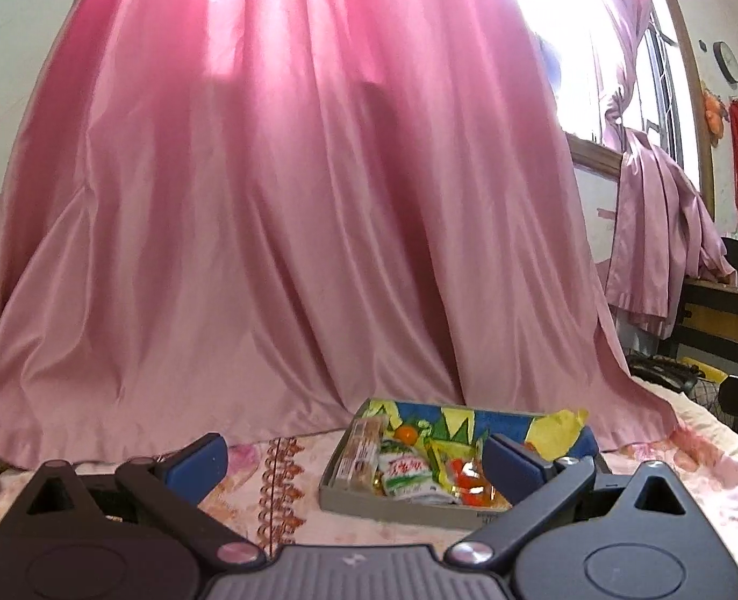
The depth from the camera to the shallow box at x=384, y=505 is 37.7 cm.
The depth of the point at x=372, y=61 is 64.0 cm.
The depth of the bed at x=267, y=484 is 42.7 cm.
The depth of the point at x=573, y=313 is 68.6 cm.
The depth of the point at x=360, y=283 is 65.9 cm.
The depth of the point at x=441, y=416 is 60.3 cm.
